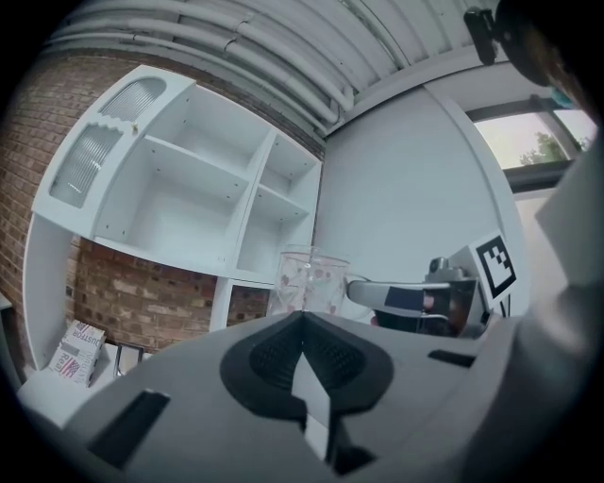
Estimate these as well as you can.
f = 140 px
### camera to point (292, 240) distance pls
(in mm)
Its depth is about 679 mm.

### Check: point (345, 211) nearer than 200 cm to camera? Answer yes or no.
yes

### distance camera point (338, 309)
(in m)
The camera is 0.145 m from point (338, 309).

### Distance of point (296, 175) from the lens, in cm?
About 81.8 cm.

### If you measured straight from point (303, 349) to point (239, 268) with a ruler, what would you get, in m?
About 0.614 m apart.

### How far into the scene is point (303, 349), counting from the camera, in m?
It's about 0.099 m away.

